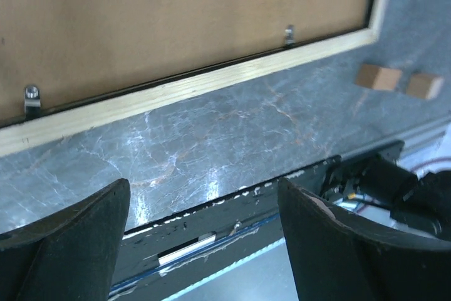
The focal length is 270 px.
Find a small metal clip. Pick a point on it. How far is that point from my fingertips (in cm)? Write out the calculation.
Where the fingertips would meet: pixel (202, 185), depth ≈ 14.9 cm
Small metal clip: pixel (32, 100), depth ≈ 15.1 cm
Forward = object depth − fingertip depth = 15.1 − 14.9 = 0.2 cm
Right of the fingertips ≈ -9.6 cm
Down from the fingertips ≈ -4.7 cm
Distance = √(forward² + right² + down²) = √(0.2² + (-9.6)² + (-4.7)²) = 10.7 cm
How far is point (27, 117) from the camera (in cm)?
15.1
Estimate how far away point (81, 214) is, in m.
0.10
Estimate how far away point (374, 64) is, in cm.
32.6
